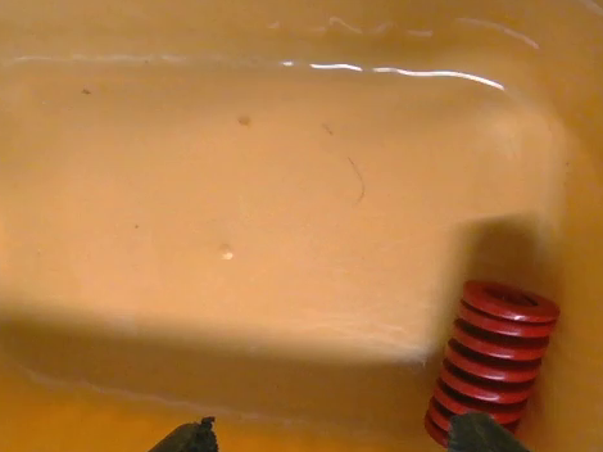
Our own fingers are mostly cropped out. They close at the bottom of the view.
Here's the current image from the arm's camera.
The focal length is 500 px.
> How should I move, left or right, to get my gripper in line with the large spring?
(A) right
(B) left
A
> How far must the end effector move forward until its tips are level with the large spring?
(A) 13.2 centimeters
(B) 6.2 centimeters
B
